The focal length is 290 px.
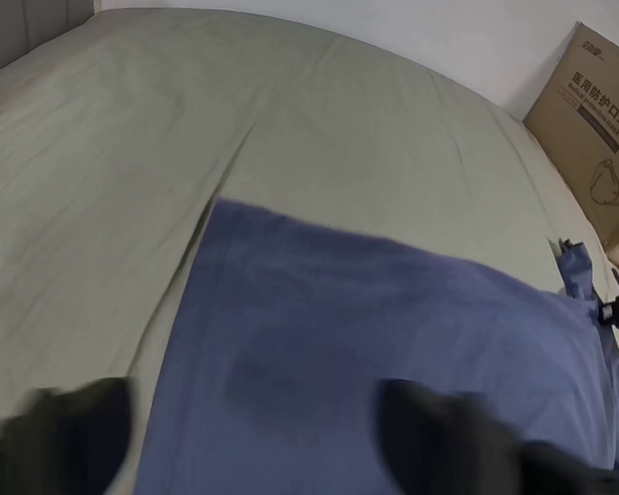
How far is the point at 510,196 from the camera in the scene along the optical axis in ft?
1.343

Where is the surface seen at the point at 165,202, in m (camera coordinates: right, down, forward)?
(-0.110, -0.035, 0.207)

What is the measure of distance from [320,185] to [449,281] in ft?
0.480

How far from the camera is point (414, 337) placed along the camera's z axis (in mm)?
208

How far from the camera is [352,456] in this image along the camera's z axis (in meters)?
0.148

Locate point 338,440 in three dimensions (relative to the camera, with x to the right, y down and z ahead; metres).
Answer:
(0.021, 0.113, 0.151)

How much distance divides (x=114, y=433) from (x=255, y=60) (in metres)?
0.504

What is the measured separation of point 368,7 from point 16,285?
94.3 cm

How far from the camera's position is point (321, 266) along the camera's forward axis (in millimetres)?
216

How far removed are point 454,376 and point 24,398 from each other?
296 mm

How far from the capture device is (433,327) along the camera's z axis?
216 mm

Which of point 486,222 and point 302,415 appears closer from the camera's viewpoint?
point 302,415

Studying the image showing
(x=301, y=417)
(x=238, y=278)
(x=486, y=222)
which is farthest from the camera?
(x=486, y=222)

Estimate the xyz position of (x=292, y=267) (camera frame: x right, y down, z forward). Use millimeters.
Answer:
(-12, 14, 207)

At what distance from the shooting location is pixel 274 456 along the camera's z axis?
0.442 ft

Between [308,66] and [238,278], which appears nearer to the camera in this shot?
[238,278]

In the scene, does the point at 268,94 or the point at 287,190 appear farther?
the point at 268,94

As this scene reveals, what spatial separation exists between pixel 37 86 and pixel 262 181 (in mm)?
383

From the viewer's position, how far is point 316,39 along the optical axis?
59.2 centimetres

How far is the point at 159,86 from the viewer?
0.303 metres

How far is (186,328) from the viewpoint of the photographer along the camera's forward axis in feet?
0.528

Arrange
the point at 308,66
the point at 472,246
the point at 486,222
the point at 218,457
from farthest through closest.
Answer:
the point at 308,66
the point at 486,222
the point at 472,246
the point at 218,457

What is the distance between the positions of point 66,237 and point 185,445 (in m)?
0.165
